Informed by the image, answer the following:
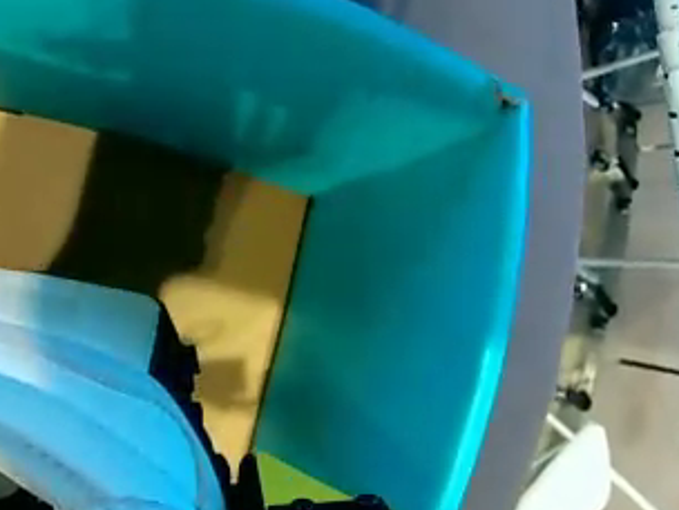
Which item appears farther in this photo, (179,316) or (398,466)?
(179,316)

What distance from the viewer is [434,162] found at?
0.146 meters

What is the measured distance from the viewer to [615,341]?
1.708m

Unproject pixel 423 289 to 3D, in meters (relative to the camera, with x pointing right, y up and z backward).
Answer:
(0.025, -0.010, -0.138)

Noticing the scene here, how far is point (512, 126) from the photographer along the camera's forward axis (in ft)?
0.384

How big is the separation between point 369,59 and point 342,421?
0.115m

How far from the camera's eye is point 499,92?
0.373 ft

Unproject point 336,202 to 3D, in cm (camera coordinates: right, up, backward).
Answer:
(-0.1, 2.3, -20.9)

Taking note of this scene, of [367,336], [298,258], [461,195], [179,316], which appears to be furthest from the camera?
[298,258]

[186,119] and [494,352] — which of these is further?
[186,119]

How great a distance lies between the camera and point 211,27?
4.06 inches

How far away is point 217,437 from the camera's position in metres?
0.215

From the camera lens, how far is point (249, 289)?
223 mm

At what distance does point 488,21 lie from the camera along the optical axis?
314mm

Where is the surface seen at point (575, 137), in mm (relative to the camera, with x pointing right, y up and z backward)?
(203, 96, -355)

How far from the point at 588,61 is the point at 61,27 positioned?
205.6 cm

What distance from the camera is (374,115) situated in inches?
5.39

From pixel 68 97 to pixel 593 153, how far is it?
1.901m

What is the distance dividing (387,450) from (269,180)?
14.0 centimetres

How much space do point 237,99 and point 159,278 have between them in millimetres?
99

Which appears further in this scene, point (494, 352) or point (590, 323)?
point (590, 323)

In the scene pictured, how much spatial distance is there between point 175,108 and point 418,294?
105mm

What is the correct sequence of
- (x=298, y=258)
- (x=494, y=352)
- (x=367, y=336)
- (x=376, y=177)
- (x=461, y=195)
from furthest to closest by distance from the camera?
1. (x=298, y=258)
2. (x=376, y=177)
3. (x=367, y=336)
4. (x=461, y=195)
5. (x=494, y=352)
